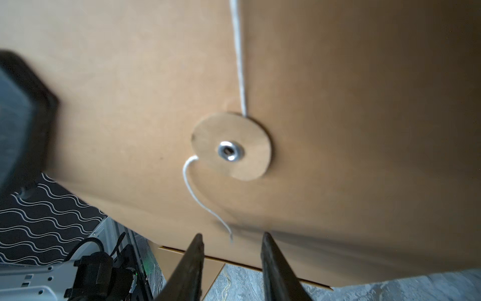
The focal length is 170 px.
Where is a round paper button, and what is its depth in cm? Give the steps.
Pixel: (231, 148)
Edges: (193, 132), (270, 157)
Size in the image = sqrt((270 - 193)^2 + (157 - 132)^2) = 81 px
Actual size ≈ 2.8 cm
Distance from the camera = focal length * actual size / size in the image = 170 * 2.8 / 81 = 5.9 cm
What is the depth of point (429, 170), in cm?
4.8
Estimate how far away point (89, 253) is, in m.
0.427
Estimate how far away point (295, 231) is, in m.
0.098
